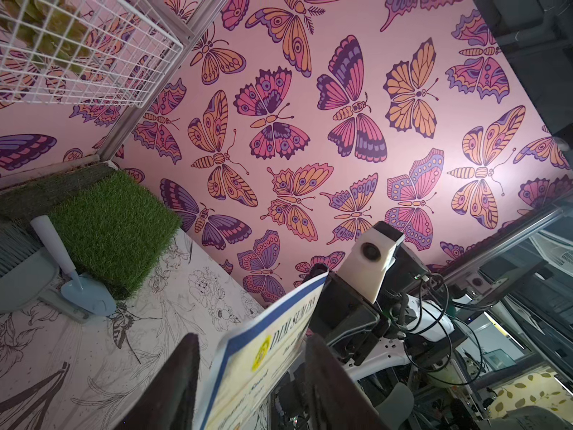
Operator: How far from the camera would you say point [119, 238] is in m?
Robot: It's 0.491 m away.
Operator: How far from the camera would you say point [433, 114] is in m?
Robot: It's 0.715 m away.
Operator: How far from the camera would you say point [149, 360] is in m?
Robot: It's 0.418 m away.
Operator: How far from the camera would you say point [500, 227] is in m?
Robot: It's 0.840 m away.
